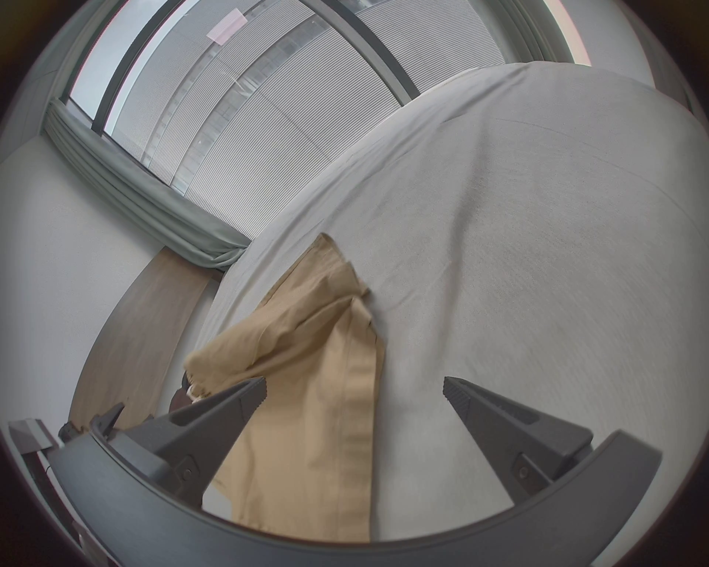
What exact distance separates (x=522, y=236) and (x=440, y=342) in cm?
10.0

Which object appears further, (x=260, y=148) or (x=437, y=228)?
(x=260, y=148)

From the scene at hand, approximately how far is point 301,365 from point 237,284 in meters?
0.671

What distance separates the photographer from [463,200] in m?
0.167

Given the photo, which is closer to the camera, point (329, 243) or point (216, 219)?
point (329, 243)

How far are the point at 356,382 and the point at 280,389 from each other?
0.129 metres

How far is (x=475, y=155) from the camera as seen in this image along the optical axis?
0.189 m

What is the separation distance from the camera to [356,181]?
1.329ft

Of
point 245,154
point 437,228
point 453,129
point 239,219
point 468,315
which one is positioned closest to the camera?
point 468,315

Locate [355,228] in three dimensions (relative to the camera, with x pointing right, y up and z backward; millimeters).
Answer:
(1, 84, -282)

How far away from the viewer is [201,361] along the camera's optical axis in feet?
0.667

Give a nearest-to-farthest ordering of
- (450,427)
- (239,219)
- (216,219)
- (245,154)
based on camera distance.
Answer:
(450,427) < (245,154) < (216,219) < (239,219)

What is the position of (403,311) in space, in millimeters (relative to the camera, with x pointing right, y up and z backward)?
(40, -23, -152)

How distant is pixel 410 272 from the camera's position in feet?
0.549

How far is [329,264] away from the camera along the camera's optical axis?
0.275m

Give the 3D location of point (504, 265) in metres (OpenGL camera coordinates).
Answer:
(0.106, 0.013, -0.113)

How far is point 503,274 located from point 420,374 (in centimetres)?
8.9

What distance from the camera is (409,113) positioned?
0.534 m

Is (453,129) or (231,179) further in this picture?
(231,179)

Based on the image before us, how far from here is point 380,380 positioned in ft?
0.438

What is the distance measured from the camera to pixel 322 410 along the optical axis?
0.123 metres

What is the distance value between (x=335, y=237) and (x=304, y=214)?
0.293m

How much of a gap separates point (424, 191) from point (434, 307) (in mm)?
161
